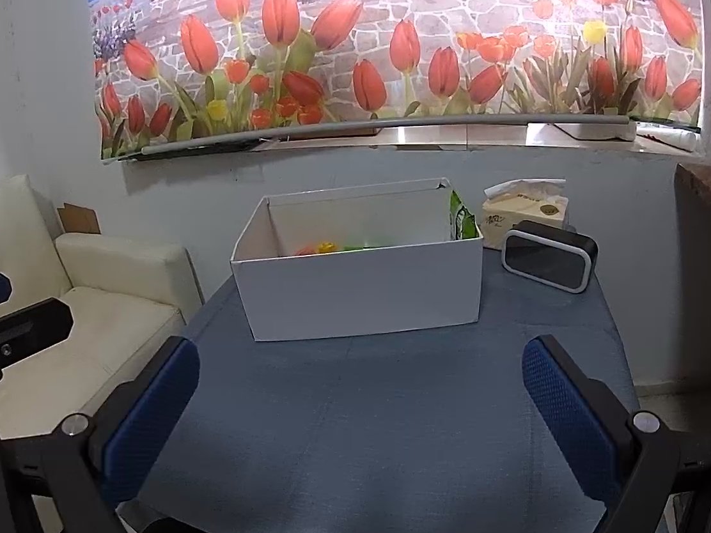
Q: Can you estimate how wide the white box at <415, 277> actually is?
(1) 41.0 cm
(2) 27.7 cm
A: (2) 27.7 cm
Q: Roughly how far is the white box at <415, 277> from the tissue box at <500, 213> in the actual scene?
(1) 22.8 cm
(2) 77.1 cm
(3) 41.9 cm
(4) 141.7 cm
A: (1) 22.8 cm
Q: Can you see whether the tissue box at <500, 213> or the white box at <415, 277> is farther from the camera?
(1) the tissue box
(2) the white box
A: (1) the tissue box
